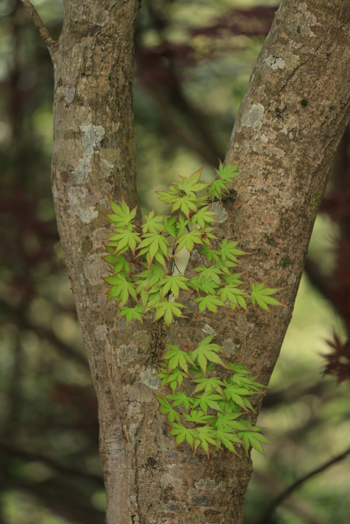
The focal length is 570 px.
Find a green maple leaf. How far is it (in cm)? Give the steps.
Position in the image: (207, 353)
Edges: (204, 376), (205, 336)
Size in pixels = √((205 - 204)² + (376 - 336)²) = 40 px
Real size ≈ 4.5 cm
Depth = focal length × real size / size in pixels = 570 × 4.5 / 40 = 64.1 cm
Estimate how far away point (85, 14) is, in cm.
69.9
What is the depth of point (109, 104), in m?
0.702
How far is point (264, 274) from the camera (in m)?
0.690
